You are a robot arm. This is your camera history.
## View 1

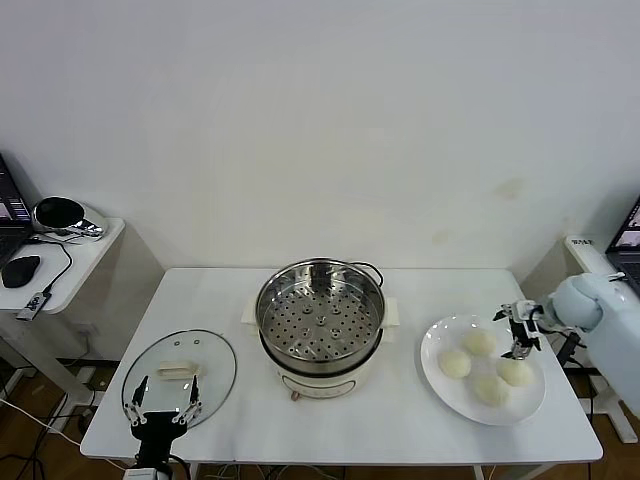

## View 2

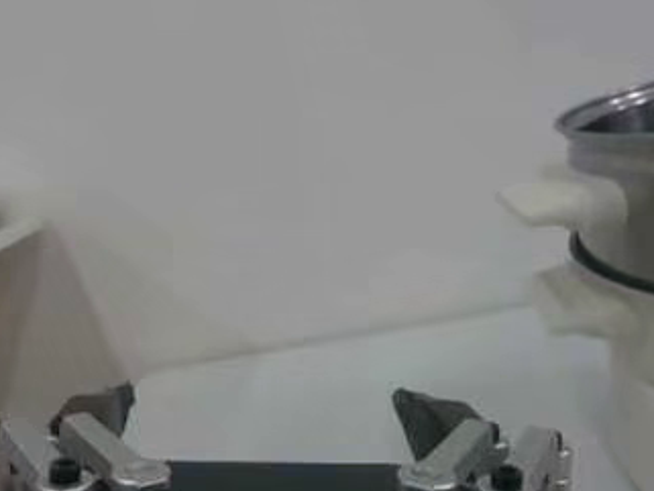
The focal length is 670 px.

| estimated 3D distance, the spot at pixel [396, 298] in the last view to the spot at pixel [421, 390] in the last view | 0.155 metres |
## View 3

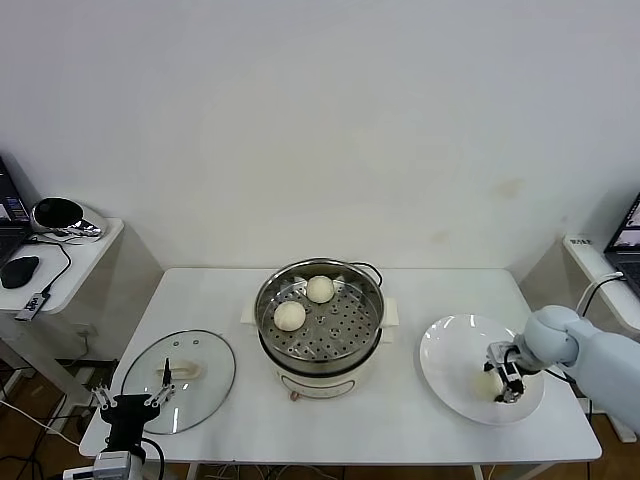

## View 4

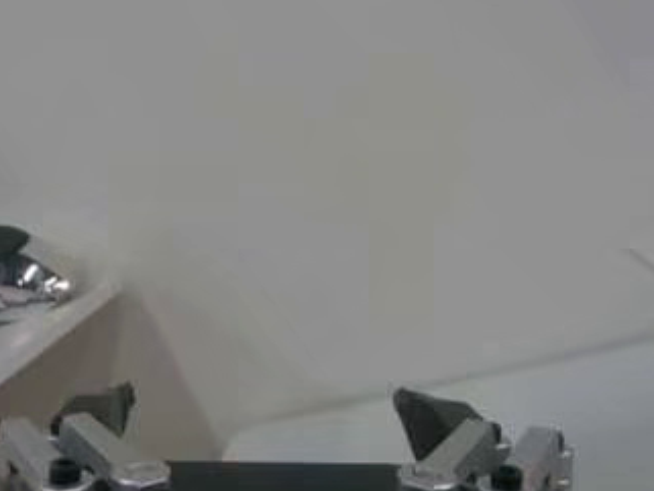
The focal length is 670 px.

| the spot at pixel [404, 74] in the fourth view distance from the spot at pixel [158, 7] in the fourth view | 0.270 metres |
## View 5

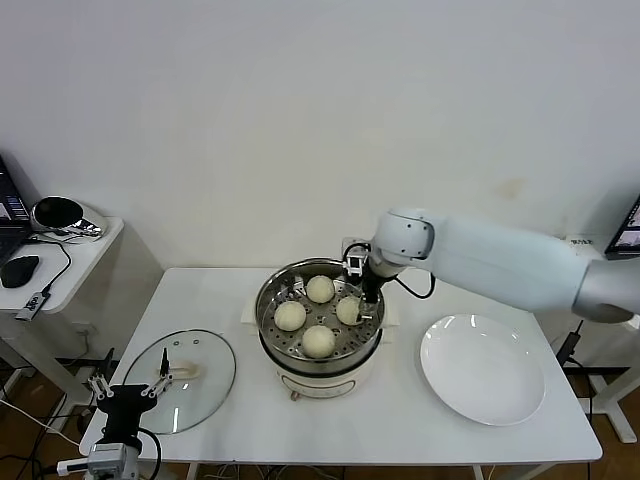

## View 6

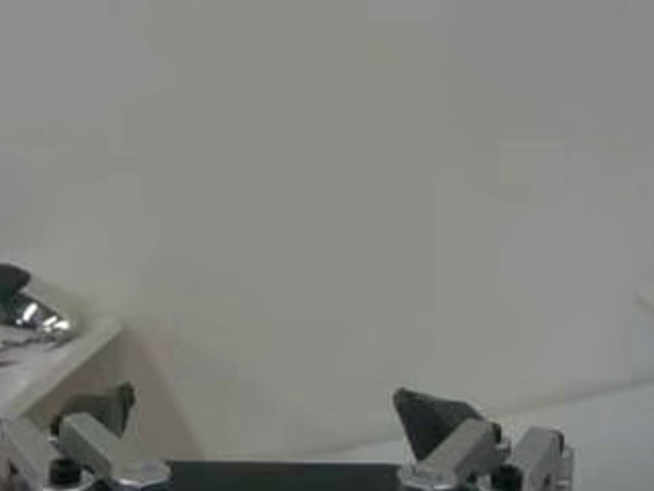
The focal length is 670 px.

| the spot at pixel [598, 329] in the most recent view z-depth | 0.695 metres |
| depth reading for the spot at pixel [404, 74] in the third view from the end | 0.680 metres |
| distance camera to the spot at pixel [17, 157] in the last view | 0.739 metres |
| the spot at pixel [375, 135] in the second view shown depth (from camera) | 0.706 metres |
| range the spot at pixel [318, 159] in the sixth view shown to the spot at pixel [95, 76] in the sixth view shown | 0.266 metres |
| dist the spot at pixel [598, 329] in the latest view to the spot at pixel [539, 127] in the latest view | 0.206 metres |
